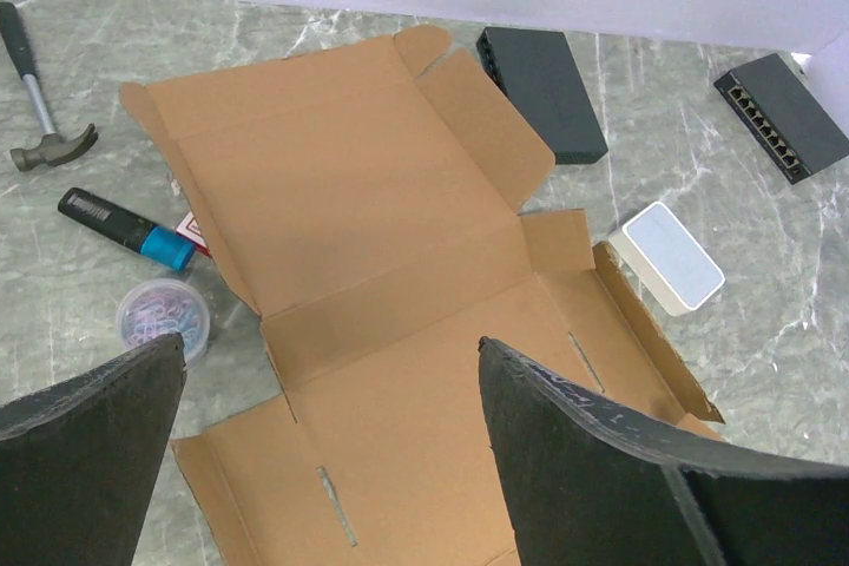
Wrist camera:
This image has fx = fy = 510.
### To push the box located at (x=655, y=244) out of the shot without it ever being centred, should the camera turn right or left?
Left.

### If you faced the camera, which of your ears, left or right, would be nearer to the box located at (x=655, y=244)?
Left.

